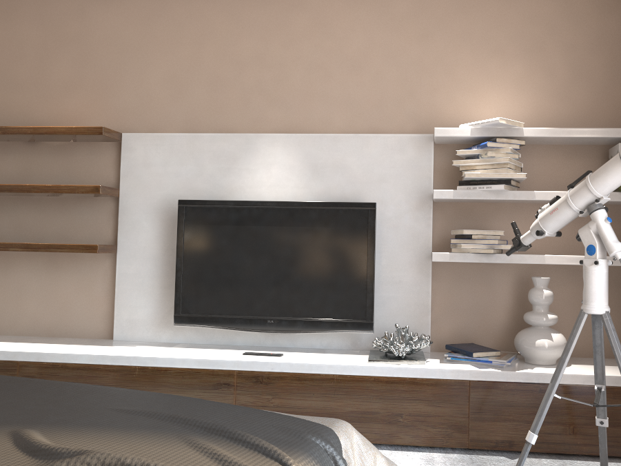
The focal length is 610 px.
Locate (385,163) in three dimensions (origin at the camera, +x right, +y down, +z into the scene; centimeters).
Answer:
(42, -39, 334)

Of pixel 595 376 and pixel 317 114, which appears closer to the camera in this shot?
pixel 595 376

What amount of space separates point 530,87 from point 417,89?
2.06 feet

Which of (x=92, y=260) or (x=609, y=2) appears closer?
(x=609, y=2)

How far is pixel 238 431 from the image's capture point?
1147mm

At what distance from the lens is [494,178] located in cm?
298

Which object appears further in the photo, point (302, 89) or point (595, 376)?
point (302, 89)

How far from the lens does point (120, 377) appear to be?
320 centimetres

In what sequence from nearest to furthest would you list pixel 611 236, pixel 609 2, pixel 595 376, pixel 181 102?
pixel 611 236 < pixel 595 376 < pixel 609 2 < pixel 181 102

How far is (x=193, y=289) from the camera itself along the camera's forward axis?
342 centimetres

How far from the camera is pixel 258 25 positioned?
3571mm

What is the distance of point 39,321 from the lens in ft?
12.5

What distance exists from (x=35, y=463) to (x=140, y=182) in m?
2.83

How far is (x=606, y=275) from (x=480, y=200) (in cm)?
112

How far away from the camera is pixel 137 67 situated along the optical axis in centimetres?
372

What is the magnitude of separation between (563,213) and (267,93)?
6.37 feet

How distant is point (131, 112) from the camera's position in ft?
12.2

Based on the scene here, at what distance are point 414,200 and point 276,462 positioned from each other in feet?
7.81

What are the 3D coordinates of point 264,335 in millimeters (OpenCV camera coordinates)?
(-254, 572, 3469)

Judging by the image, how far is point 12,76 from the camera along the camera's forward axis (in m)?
3.89

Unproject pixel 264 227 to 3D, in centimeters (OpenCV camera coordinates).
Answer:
(-25, -3, 334)

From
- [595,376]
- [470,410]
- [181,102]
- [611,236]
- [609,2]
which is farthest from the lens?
[181,102]

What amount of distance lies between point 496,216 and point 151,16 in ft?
7.68
